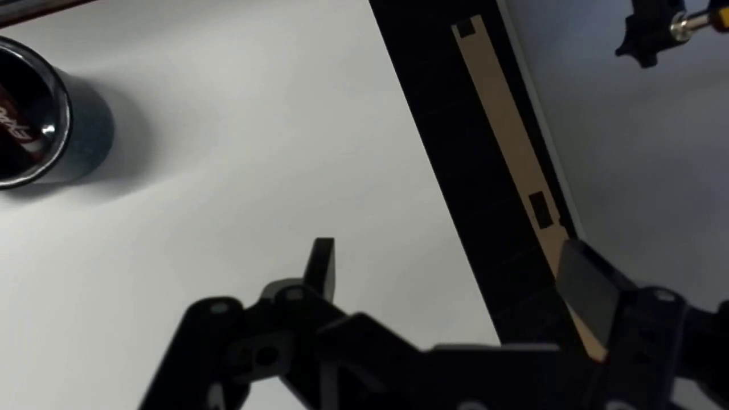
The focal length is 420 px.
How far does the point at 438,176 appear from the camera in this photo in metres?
1.34

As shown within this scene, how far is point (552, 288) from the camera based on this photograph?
4.725 ft

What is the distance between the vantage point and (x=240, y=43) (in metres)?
0.40

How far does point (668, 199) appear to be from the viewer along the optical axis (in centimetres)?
99.8

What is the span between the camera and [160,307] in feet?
1.31

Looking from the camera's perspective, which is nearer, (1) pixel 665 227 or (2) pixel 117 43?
(2) pixel 117 43

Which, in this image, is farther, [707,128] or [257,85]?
[707,128]

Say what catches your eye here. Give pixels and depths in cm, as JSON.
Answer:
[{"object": "marker", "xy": [16, 126], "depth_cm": 30.8}]

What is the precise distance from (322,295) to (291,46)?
341 mm

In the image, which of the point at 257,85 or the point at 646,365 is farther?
the point at 257,85

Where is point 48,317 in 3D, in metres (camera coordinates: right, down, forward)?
(-0.289, 0.100, 0.379)

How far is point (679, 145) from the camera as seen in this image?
36.02 inches

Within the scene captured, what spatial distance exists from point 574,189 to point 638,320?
1343 millimetres

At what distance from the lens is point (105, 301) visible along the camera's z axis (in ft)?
1.27

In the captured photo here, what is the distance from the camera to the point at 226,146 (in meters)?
0.40

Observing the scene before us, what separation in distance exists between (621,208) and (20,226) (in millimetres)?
1276

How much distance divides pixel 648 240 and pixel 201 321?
127.5cm

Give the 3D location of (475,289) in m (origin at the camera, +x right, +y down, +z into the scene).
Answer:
(0.120, 0.093, 0.467)
